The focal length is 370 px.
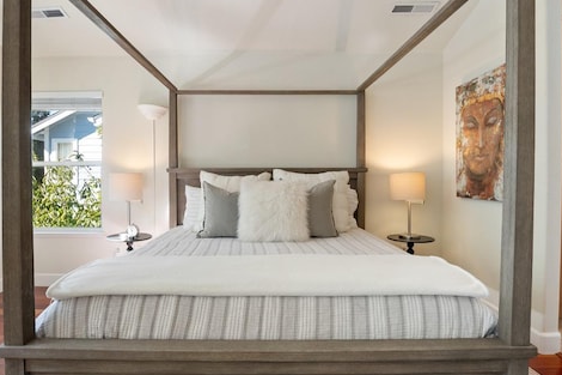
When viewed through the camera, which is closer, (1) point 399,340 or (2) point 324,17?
(1) point 399,340

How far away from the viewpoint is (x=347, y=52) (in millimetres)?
3593

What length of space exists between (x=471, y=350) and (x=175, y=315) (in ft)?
3.26

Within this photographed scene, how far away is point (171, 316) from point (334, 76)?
9.57 feet

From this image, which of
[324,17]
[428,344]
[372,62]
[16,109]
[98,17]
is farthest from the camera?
[372,62]

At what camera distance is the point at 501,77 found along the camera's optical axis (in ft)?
9.27

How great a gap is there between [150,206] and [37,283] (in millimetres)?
1326

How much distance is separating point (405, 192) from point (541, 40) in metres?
1.44

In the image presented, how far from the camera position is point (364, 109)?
3.51 m

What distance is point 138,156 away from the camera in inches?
140

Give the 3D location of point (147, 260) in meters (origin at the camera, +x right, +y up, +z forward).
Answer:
(-0.58, -0.31, 1.60)

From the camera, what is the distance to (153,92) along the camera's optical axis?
3.55 metres

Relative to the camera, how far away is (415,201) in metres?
3.38

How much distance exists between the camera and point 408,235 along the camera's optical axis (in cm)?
339

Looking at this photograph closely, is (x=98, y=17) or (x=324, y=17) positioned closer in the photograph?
(x=98, y=17)

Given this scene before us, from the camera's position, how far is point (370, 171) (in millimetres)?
3659

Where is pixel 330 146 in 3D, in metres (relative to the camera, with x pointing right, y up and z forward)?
(0.47, 0.40, 3.60)

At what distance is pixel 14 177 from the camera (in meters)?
1.11

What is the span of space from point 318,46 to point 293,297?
108 inches

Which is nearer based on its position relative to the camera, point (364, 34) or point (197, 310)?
point (197, 310)

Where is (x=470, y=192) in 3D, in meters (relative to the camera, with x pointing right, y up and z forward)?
(1.60, -0.03, 3.26)

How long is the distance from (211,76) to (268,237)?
6.14 ft

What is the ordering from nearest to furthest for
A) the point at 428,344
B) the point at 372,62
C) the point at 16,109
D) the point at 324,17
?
the point at 16,109 < the point at 428,344 < the point at 324,17 < the point at 372,62
